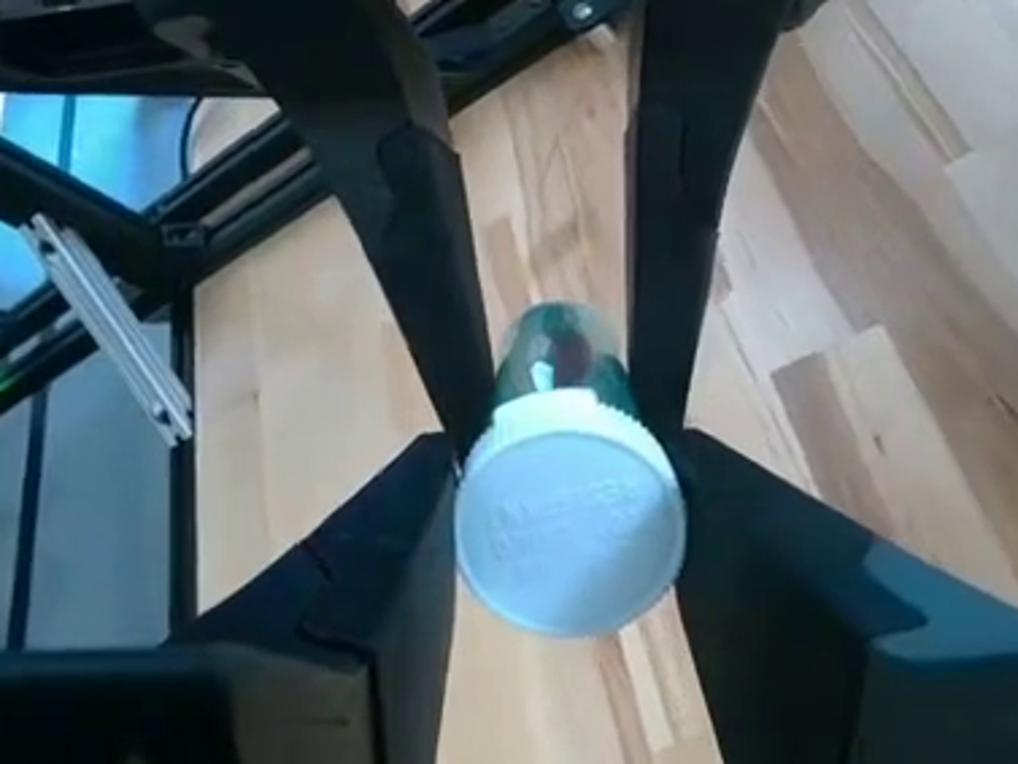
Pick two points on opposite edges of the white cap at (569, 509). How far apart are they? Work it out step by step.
True size: about 2.7 cm
Edge pixels: (569, 390), (569, 635)
Size in pixels = 635 - 390 = 245 px
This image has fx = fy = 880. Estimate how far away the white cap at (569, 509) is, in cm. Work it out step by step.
Distance = focal length * true size / size in pixels = 880 * 2.7 / 245 = 9.7 cm
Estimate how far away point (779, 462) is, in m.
0.317
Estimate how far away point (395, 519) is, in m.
0.080
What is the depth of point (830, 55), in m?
0.371
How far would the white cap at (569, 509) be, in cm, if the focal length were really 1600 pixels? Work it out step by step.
Distance = focal length * true size / size in pixels = 1600 * 2.7 / 245 = 17.6 cm
